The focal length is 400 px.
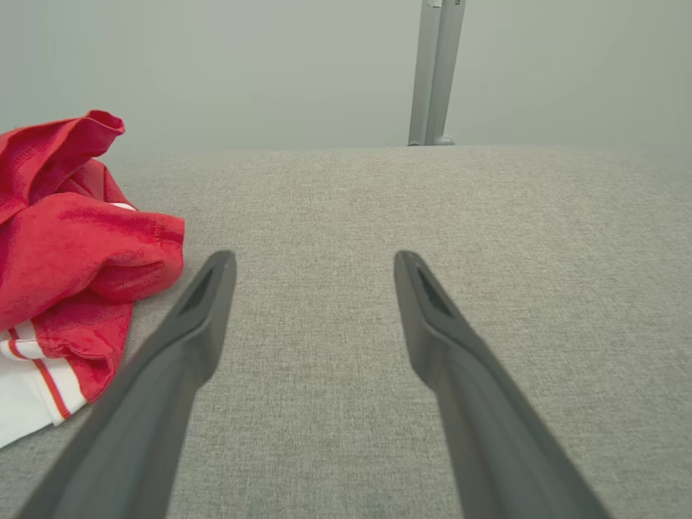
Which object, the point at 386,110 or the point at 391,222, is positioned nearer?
the point at 391,222

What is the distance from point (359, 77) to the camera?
682 mm

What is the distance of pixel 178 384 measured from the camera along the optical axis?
7.0 centimetres

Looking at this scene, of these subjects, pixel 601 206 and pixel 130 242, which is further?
pixel 601 206

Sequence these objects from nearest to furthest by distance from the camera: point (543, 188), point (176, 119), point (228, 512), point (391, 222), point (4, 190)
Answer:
point (228, 512) → point (4, 190) → point (391, 222) → point (543, 188) → point (176, 119)

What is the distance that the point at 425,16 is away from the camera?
25.01 inches

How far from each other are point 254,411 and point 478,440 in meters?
0.150

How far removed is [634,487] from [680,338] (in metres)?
0.096

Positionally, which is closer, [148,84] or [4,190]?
[4,190]

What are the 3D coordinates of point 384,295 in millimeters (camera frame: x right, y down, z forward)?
(23, 22, 251)

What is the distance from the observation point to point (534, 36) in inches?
26.53

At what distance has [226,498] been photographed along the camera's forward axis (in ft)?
0.547

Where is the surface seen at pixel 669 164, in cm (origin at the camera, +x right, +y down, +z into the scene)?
(31.3, -9.2, 40.8)

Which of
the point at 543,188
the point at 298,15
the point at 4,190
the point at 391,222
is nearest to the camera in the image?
the point at 4,190

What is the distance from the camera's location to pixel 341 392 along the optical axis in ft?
0.663

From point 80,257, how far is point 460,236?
241mm

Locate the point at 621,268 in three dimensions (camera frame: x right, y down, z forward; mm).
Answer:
(176, 6, 272)

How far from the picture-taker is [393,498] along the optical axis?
171 mm

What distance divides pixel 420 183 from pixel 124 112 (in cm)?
59.5

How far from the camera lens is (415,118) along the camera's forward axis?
740mm

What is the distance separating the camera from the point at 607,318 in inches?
9.44

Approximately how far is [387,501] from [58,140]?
254mm

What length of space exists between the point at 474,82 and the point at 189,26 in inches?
19.45
